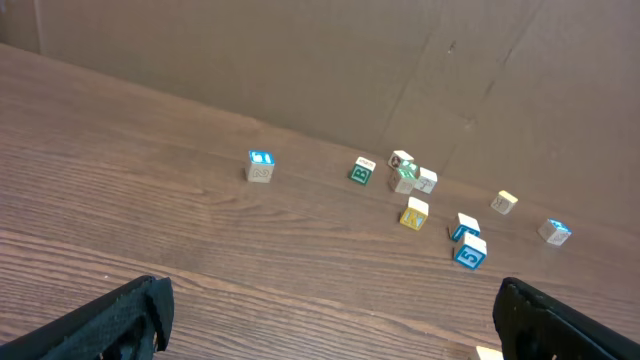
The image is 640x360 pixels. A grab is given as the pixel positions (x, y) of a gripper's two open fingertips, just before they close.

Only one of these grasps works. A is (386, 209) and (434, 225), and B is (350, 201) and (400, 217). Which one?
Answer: A

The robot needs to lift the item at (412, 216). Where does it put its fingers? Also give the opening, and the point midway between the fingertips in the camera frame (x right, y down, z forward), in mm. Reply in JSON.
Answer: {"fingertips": [[394, 210], [428, 225]], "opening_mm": 52, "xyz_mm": [129, 53, 465]}

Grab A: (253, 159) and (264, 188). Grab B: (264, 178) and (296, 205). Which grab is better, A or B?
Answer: A

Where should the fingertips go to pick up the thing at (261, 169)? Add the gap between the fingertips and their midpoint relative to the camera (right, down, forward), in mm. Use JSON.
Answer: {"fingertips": [[235, 164], [281, 182]], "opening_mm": 67, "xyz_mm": [-85, -10, 435]}

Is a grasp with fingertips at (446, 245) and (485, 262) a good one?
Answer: Yes

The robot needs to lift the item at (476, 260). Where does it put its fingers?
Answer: [[447, 246], [484, 263]]

